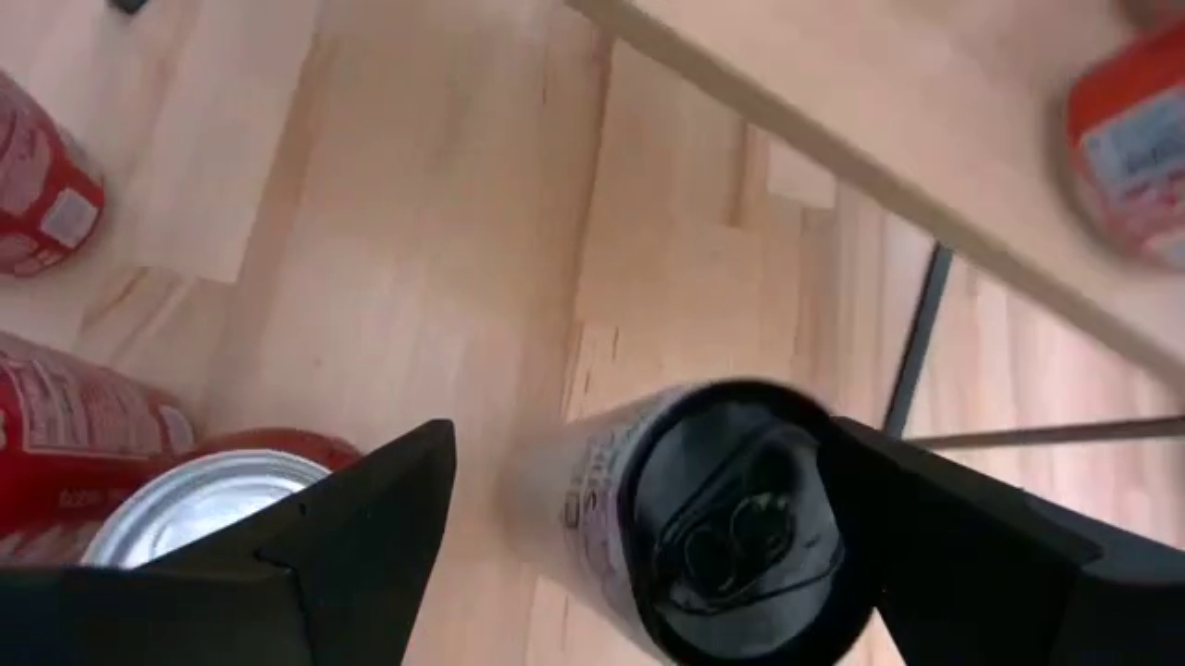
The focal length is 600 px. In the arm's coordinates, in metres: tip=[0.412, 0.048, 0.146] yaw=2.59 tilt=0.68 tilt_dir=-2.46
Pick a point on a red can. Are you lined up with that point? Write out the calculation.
Red can: at (97, 431)
Spot straight below the gripper: (645, 438)
Offset right in the image ~ -0.119 m
Offset up in the image ~ 0.005 m
Image right, in the arm's axes = (cos(yaw), sin(yaw)) = (cos(2.59), sin(2.59)) = (-0.852, 0.524)
Image up, in the arm's axes = (-sin(yaw), cos(yaw)) = (-0.524, -0.852)
Move = offset right * image right + offset up * image up = -0.119 * (-0.852, 0.524) + 0.005 * (-0.524, -0.852) = (0.099, -0.067) m
New position = tip + move = (0.412, 0.048) + (0.099, -0.067) = (0.511, -0.019) m
Distance to move = sqrt(0.099**2 + (-0.067)**2) = 0.120 m
Lined up (within 0.02 m)? 0.120 >= 0.02, so no
